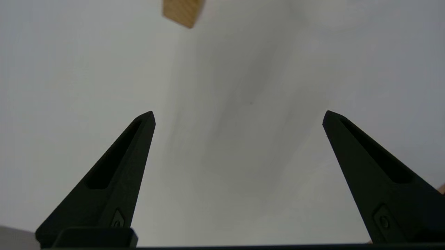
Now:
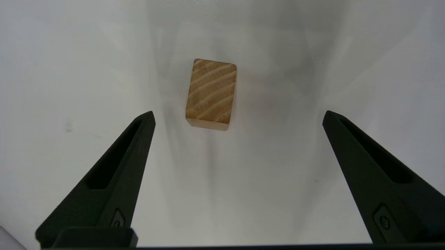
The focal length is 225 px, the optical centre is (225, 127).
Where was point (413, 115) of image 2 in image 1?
[331, 54]
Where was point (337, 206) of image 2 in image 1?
[264, 136]
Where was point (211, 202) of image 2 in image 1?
[158, 111]
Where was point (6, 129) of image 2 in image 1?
out of view
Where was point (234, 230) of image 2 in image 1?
[171, 152]
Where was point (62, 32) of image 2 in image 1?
out of view
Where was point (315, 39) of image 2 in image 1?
out of view
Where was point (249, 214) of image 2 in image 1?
[189, 132]
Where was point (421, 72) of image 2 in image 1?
[340, 16]
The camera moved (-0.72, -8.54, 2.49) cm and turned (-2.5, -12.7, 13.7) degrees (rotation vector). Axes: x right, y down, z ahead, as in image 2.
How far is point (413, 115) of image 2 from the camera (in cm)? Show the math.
In image 1: (331, 54)
Lens distortion: small
Without the rotation = (331, 54) rotated by (2.5, 12.7, -13.7) degrees = (376, -1)
Disparity in y = -1 - 115 = -116 px
Pixels from centre = -1 - 127 = -128 px
Depth = (focal length * move down - pixels from centre * move ahead) / disparity = (225 * (-8.54) - (-128) * 2.49) / (-116) = (-1921.5 - (-318.72)) / (-116) = -1602.78 / (-116) = 13.8 cm
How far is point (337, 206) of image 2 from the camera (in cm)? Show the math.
In image 1: (264, 136)
Lens distortion: small
Without the rotation = (264, 136) rotated by (2.5, 12.7, -13.7) degrees = (318, 110)
Disparity in y = 110 - 206 = -96 px
Pixels from centre = 110 - 127 = -17 px
Depth = (focal length * move down - pixels from centre * move ahead) / disparity = (225 * (-8.54) - (-17) * 2.49) / (-96) = (-1921.5 - (-42.33)) / (-96) = -1879.17 / (-96) = 19.6 cm
